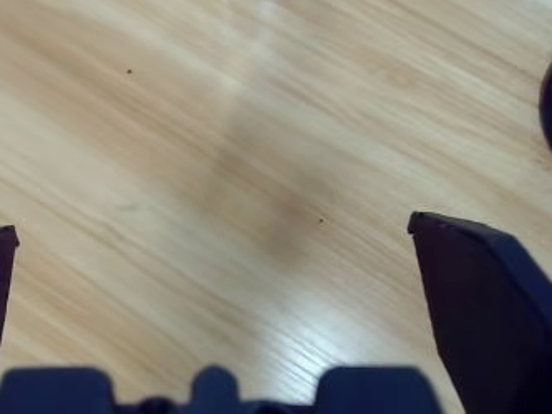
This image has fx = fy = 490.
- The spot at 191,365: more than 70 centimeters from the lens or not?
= no
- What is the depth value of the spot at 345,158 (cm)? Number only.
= 32.6
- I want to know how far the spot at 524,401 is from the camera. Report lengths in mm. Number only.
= 80
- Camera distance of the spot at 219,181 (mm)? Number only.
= 320
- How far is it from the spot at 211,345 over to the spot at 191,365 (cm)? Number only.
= 1.8
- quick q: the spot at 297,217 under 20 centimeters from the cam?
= no
